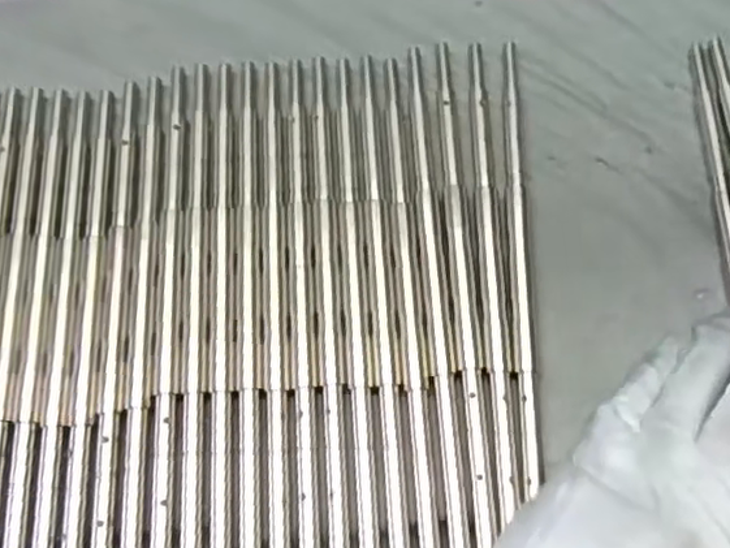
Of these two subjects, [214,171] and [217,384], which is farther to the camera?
[214,171]

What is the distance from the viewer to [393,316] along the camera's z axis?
0.987 ft

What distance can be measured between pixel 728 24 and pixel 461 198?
139 mm

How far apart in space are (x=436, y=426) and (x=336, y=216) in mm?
91

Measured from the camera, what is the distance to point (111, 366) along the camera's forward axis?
306 millimetres

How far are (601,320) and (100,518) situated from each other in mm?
189

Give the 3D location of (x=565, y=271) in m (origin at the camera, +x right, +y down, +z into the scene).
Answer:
(0.076, -0.001, 0.304)

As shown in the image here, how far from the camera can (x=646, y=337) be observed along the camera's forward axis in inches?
11.36

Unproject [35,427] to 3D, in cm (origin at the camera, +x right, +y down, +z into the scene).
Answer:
(-11.7, 5.5, 30.1)

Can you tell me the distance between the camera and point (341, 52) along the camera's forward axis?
13.74 inches

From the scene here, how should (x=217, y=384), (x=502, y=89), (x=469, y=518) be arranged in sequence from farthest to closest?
1. (x=502, y=89)
2. (x=217, y=384)
3. (x=469, y=518)

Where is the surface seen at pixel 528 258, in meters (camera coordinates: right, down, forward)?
(0.062, -0.006, 0.304)

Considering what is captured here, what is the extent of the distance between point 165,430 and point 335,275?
0.082 meters

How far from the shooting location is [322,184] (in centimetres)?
32.6

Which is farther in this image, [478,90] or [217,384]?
[478,90]

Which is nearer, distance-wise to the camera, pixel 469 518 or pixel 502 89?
pixel 469 518

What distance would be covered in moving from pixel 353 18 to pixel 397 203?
0.307ft

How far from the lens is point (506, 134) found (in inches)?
12.81

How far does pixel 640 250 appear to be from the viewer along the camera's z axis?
11.94 inches

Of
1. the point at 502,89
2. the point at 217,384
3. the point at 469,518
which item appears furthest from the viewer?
the point at 502,89

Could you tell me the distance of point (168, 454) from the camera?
29.2 cm

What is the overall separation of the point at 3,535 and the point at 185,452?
66mm

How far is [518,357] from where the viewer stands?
0.289m
